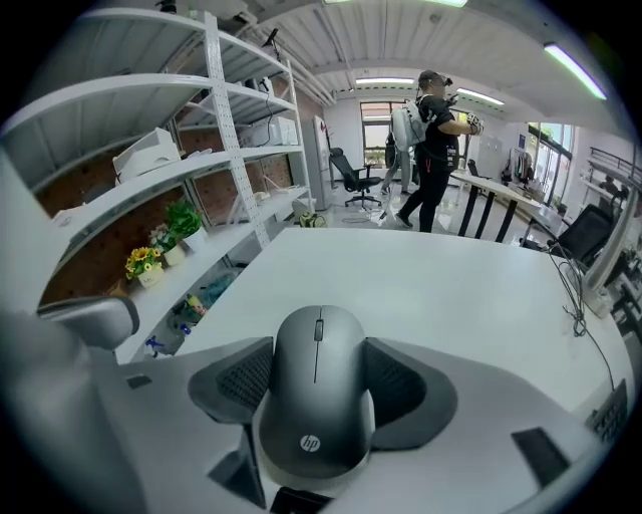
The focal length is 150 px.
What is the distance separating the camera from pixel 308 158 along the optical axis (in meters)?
2.070

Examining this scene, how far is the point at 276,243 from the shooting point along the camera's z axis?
0.934ft

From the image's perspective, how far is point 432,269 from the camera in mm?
178

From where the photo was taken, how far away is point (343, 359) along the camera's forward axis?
0.267 ft

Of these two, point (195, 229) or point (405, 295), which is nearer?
point (405, 295)

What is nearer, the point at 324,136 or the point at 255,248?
the point at 255,248

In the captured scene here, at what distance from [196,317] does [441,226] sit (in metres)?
2.828

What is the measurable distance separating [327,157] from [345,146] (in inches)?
93.21

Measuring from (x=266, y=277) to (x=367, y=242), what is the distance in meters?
0.170

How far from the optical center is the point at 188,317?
0.735 metres

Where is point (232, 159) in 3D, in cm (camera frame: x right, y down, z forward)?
(-46.0, -55.6, 65.3)

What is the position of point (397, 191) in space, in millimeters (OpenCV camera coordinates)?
(1863, -1709, 3162)

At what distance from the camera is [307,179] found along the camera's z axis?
1.573 metres

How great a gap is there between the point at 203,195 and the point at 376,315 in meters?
1.564

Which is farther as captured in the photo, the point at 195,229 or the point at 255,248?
the point at 255,248

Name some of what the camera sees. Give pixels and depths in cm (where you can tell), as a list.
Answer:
- dark grey mouse [315, 396]: 6.8 cm
- person [432, 142]
- keyboard [607, 421]

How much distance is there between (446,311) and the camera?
5.10 inches

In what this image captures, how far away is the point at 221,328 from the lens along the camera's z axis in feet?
0.504
